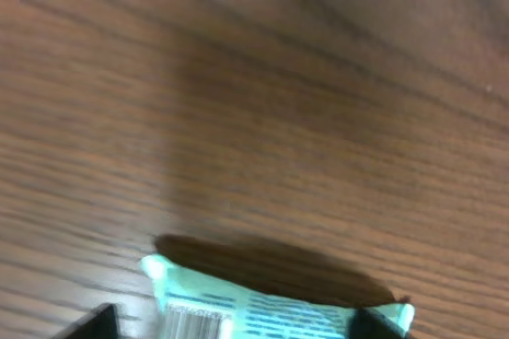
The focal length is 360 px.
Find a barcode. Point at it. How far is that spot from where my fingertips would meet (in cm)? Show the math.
Where the fingertips would meet: pixel (227, 321), depth ~ 9.5 cm
Barcode: pixel (194, 326), depth ~ 13.5 cm
Forward = object depth - fingertip depth = 13.5 - 9.5 = 4.0 cm
Right of the fingertips ~ -1.3 cm
Down from the fingertips ~ 1.6 cm
Total distance = sqrt(forward**2 + right**2 + down**2) = sqrt(4.0**2 + (-1.3)**2 + 1.6**2) = 4.5 cm
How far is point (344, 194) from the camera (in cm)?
16.0
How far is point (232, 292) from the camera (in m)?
0.14
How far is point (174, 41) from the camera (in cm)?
14.8
